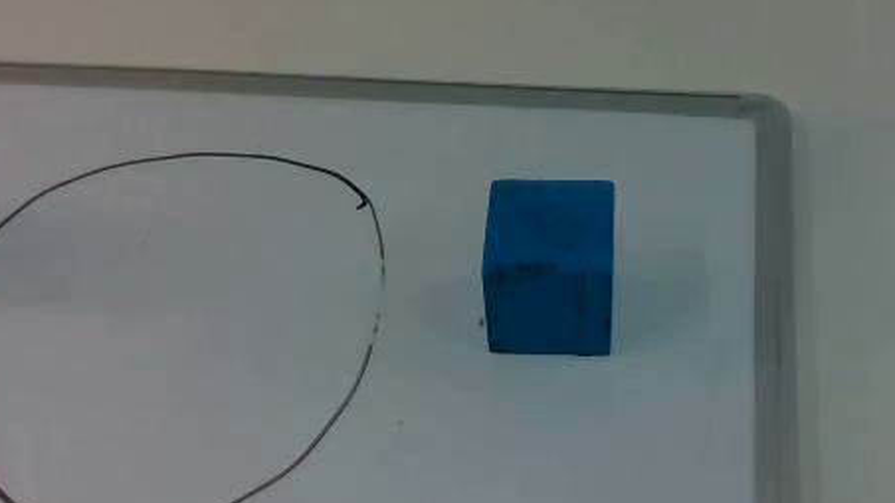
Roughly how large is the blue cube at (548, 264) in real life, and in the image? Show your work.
Physical size: about 6.7 cm
Edges: (546, 352), (550, 180)
Size in pixels = sqrt((550 - 546)^2 + (352 - 180)^2) = 172 px
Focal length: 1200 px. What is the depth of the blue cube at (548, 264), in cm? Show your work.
Distance from the camera = focal length * physical size / size in pixels = 1200 * 6.7 / 172 = 46.7 cm
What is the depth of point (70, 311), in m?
0.49
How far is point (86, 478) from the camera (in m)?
0.44
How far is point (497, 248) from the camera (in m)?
0.44
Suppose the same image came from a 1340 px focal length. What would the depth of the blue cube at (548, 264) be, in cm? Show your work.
Distance from the camera = focal length * physical size / size in pixels = 1340 * 6.7 / 172 = 52.2 cm
